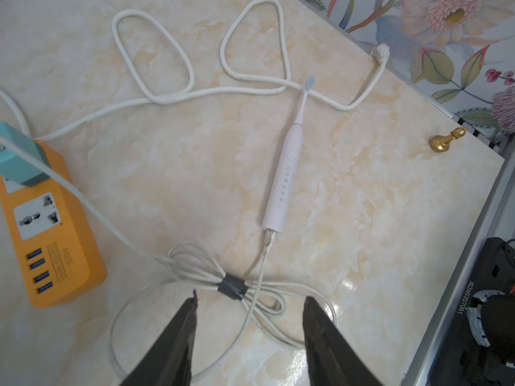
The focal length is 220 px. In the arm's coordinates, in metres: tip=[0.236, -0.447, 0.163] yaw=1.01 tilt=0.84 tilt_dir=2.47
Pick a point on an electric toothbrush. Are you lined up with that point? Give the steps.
Electric toothbrush: pixel (275, 217)
Going straight down, the gripper lands at: (235, 291)
Error right in the picture ~ 0.042 m
Error up in the picture ~ 0.072 m
Picture right, in the arm's axes = (cos(yaw), sin(yaw)) = (cos(1.01), sin(1.01)) = (0.532, 0.847)
Picture up, in the arm's axes = (-sin(yaw), cos(yaw)) = (-0.847, 0.532)
Move = error right * picture right + error up * picture up = 0.042 * (0.532, 0.847) + 0.072 * (-0.847, 0.532) = (-0.039, 0.074) m
New position = tip + move = (0.236, -0.447) + (-0.039, 0.074) = (0.197, -0.373) m
Distance to move = sqrt((-0.039)**2 + 0.074**2) = 0.084 m
Lined up (within 0.02 m)? 0.084 >= 0.02, so no
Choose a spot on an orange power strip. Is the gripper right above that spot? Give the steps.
Orange power strip: pixel (55, 246)
Going straight down, the gripper lands at: (235, 291)
Error right in the picture ~ -0.168 m
Error up in the picture ~ 0.038 m
Picture right, in the arm's axes = (cos(yaw), sin(yaw)) = (cos(1.01), sin(1.01)) = (0.532, 0.847)
Picture up, in the arm's axes = (-sin(yaw), cos(yaw)) = (-0.847, 0.532)
Move = error right * picture right + error up * picture up = -0.168 * (0.532, 0.847) + 0.038 * (-0.847, 0.532) = (-0.122, -0.122) m
New position = tip + move = (0.236, -0.447) + (-0.122, -0.122) = (0.114, -0.569) m
Distance to move = sqrt((-0.122)**2 + (-0.122)**2) = 0.173 m
Lined up (within 0.02 m)? 0.173 >= 0.02, so no
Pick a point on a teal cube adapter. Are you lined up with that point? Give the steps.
Teal cube adapter: pixel (2, 162)
Going straight down, the gripper lands at: (235, 291)
Error right in the picture ~ -0.197 m
Error up in the picture ~ 0.096 m
Picture right, in the arm's axes = (cos(yaw), sin(yaw)) = (cos(1.01), sin(1.01)) = (0.532, 0.847)
Picture up, in the arm's axes = (-sin(yaw), cos(yaw)) = (-0.847, 0.532)
Move = error right * picture right + error up * picture up = -0.197 * (0.532, 0.847) + 0.096 * (-0.847, 0.532) = (-0.186, -0.116) m
New position = tip + move = (0.236, -0.447) + (-0.186, -0.116) = (0.050, -0.563) m
Distance to move = sqrt((-0.186)**2 + (-0.116)**2) = 0.219 m
Lined up (within 0.02 m)? 0.219 >= 0.02, so no
